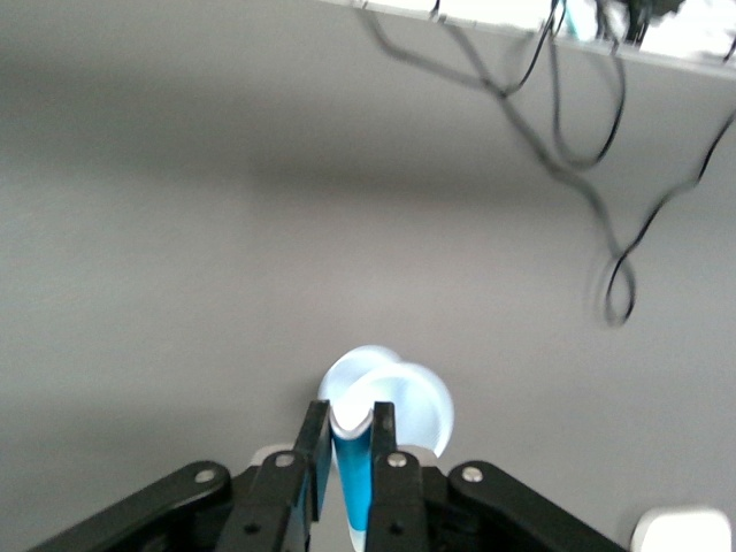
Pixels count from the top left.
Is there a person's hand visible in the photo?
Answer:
No, there isn't.
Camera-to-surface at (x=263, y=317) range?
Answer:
~40.5 centimetres
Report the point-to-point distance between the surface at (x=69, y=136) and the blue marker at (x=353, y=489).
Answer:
~38.1 centimetres
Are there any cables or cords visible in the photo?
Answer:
Yes, dark cords run across the upper right.
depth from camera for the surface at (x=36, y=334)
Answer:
~36.3 centimetres
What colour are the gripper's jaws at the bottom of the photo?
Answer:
Black
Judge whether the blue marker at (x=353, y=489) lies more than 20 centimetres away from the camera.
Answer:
Nope
